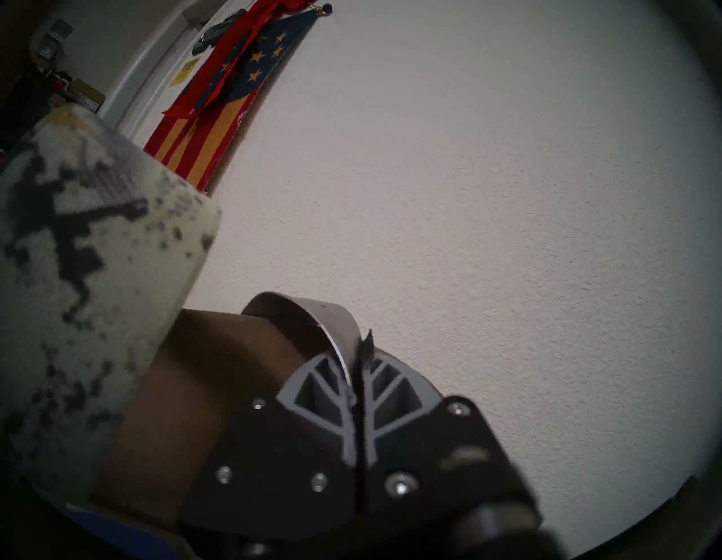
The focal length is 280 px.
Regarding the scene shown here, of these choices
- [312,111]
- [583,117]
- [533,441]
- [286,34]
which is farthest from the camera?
[286,34]

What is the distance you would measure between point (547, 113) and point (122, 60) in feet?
8.454

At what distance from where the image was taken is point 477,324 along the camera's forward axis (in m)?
0.223

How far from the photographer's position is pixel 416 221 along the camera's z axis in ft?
0.888

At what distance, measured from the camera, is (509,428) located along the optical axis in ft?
0.629

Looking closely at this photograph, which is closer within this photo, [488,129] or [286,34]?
[488,129]

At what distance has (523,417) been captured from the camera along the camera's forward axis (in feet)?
0.624

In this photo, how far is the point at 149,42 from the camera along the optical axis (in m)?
1.301

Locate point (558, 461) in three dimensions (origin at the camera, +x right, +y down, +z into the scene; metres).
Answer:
(0.151, 0.141, 0.170)

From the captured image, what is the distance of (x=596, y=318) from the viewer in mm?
187

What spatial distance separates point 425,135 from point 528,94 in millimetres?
120

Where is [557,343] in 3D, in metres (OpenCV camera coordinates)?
(0.155, 0.053, 0.195)

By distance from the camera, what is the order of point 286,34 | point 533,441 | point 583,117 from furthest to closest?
1. point 286,34
2. point 583,117
3. point 533,441

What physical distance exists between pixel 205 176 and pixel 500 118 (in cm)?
43.0

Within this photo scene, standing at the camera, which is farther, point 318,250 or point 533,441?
point 318,250

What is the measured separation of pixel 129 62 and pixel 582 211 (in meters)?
2.452

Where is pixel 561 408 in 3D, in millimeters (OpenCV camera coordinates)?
(153, 101, 181)

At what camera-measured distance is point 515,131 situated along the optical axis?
25.4cm

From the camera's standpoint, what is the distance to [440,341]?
0.231m

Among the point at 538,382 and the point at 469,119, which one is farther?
the point at 469,119

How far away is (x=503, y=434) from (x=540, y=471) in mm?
41

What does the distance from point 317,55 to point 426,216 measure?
383 mm

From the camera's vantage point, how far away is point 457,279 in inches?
9.44
